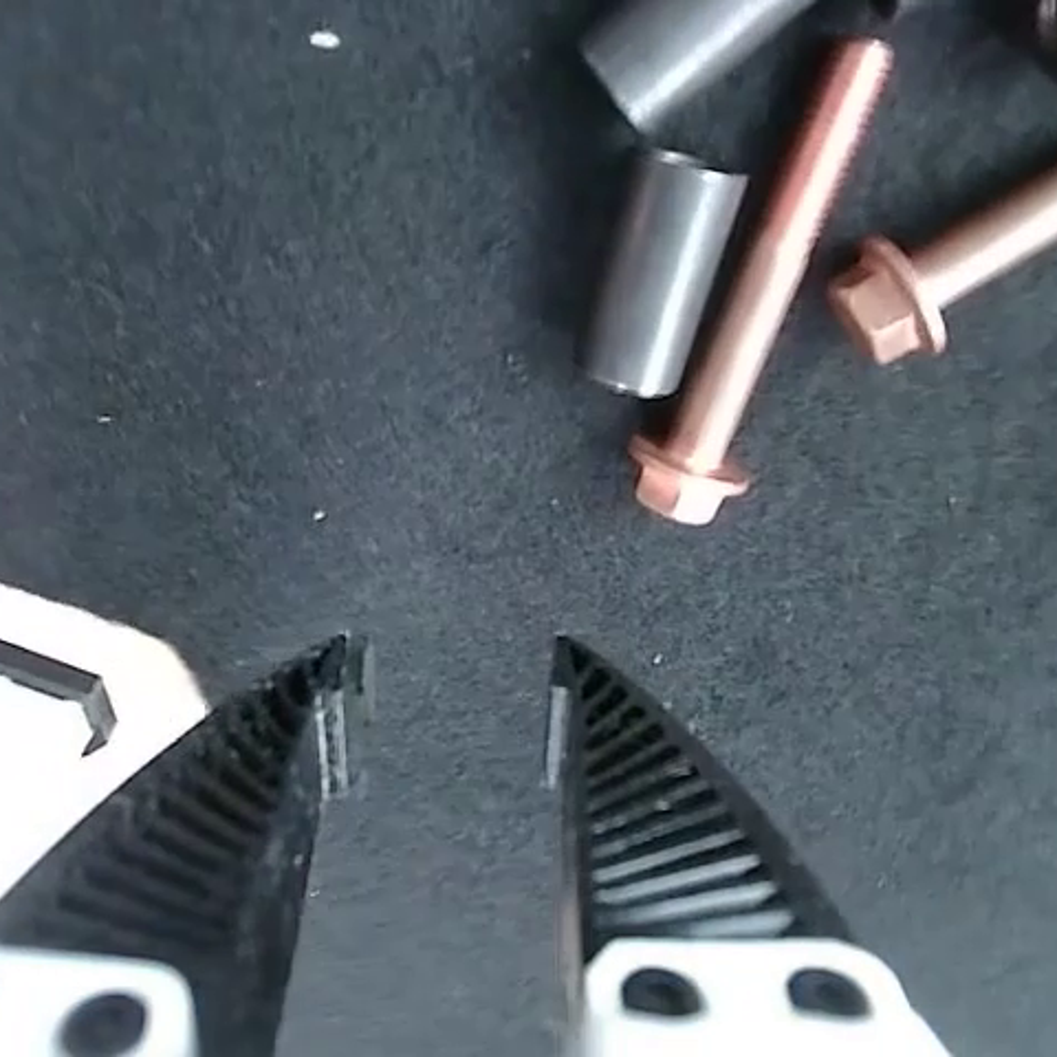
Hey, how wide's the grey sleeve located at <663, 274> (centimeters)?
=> 1.8 cm
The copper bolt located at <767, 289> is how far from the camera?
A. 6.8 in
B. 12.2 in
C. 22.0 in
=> A
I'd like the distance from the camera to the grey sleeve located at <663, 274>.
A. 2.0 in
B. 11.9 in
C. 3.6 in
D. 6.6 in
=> D
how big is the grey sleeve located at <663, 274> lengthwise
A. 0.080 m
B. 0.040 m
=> B
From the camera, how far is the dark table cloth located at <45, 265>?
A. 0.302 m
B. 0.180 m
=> B
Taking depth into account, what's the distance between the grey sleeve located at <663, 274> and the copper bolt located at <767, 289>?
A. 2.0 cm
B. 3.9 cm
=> A
